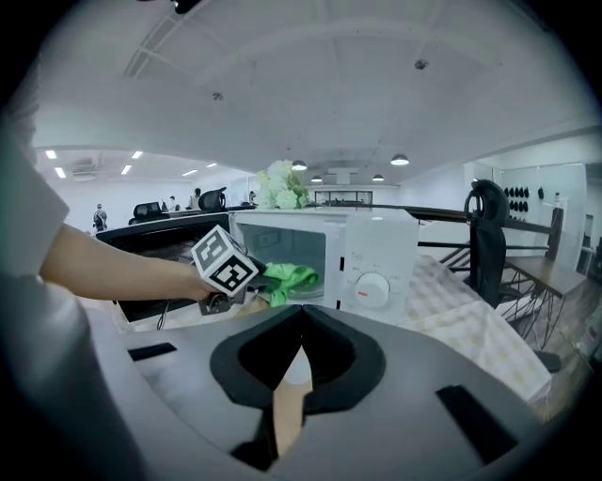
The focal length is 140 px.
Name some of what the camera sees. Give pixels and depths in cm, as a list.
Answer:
- microwave (376, 253): 14.9 cm

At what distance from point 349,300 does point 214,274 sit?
195mm

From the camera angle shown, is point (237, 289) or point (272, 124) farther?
point (272, 124)

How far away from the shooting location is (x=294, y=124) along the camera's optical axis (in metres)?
3.481

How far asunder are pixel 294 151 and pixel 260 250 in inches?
217.98

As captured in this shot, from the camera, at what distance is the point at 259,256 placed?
50.5cm

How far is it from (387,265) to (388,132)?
5.529m

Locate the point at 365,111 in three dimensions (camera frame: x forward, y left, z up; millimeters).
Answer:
(2879, -1694, 3351)

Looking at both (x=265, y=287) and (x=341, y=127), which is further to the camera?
(x=341, y=127)

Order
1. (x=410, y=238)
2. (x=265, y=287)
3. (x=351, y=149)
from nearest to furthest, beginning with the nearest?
(x=410, y=238) < (x=265, y=287) < (x=351, y=149)

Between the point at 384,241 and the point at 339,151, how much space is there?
6.215m

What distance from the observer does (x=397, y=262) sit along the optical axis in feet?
0.450

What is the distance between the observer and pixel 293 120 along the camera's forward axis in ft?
10.898

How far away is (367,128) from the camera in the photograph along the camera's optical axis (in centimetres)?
357.9

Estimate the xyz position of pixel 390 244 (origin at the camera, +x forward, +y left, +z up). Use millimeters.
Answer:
(139, -96, -9)

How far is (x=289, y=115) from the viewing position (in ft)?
10.059

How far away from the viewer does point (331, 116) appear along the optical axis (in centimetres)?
324.6

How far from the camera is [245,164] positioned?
15.499 feet
